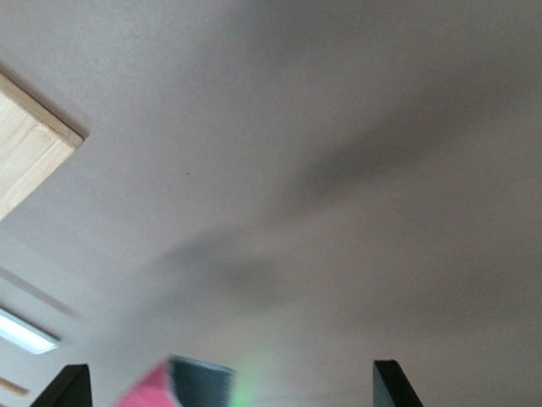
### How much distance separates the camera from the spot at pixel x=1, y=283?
~76.1 cm

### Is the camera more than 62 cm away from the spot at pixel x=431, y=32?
no

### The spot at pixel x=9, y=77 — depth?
~42.5 cm

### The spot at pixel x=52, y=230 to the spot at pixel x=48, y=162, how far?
~15.6 cm

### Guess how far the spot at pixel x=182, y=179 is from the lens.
~47.2 cm

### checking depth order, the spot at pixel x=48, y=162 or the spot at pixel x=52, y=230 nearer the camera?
the spot at pixel x=48, y=162

